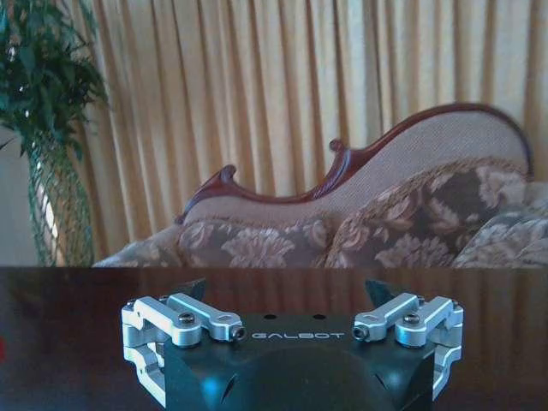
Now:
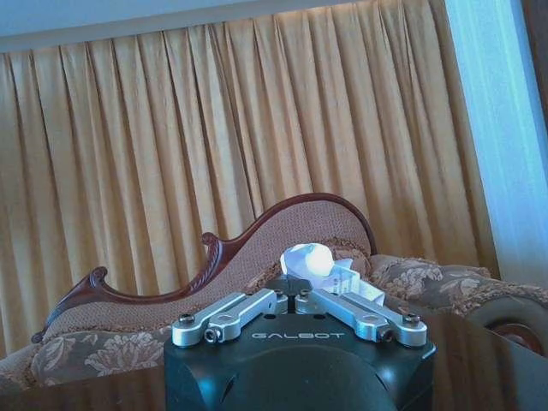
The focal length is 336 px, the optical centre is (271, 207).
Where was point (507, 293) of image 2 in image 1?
out of view
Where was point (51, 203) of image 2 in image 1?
[182, 100]
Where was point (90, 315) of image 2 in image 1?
[222, 207]
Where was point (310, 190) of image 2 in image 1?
[452, 99]
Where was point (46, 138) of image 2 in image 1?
[177, 33]
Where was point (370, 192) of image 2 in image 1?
[532, 105]
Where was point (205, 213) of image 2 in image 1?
[328, 119]
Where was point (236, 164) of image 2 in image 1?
[369, 65]
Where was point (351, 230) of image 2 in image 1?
[508, 150]
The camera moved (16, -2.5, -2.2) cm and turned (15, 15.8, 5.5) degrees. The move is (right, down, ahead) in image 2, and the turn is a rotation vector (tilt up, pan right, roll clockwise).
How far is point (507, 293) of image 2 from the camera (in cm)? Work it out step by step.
Same point in image 1: out of view, so can't triangulate
Estimated depth ≈ 78.6 cm
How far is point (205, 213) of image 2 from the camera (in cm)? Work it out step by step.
Same point in image 1: (328, 119)
Lens distortion: small
Without the rotation = (328, 119) rotated by (-15, -15.8, -5.5) degrees = (230, 209)
Parallax in x = 230 - 205 = 25 px
Pixels from centre = 230 - 271 = -41 px
Depth = (focal length · move right - pixels from centre · move ahead) / parallax = (336 · 16 - (-41) · (-2.2)) / 25 = (5376 - 90.2) / 25 = 5285.8 / 25 = 211.4 cm
